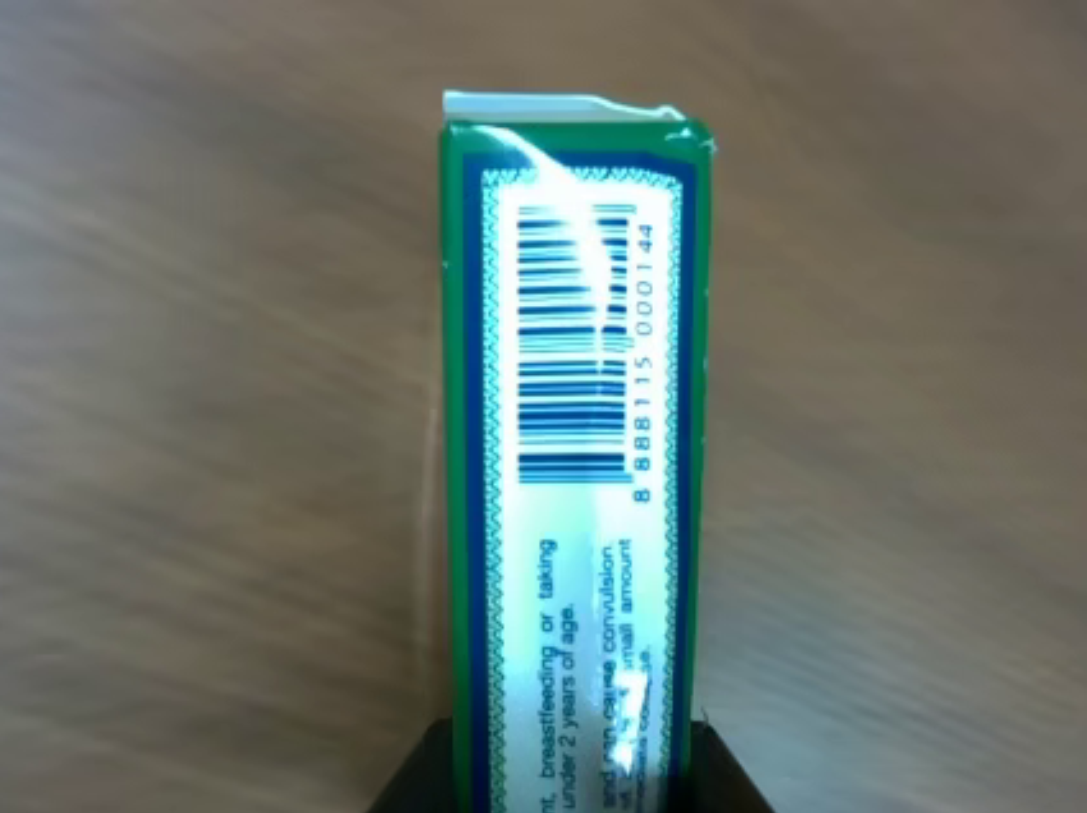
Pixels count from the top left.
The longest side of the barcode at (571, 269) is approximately 2.2cm.
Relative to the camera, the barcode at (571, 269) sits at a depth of 6.8cm.
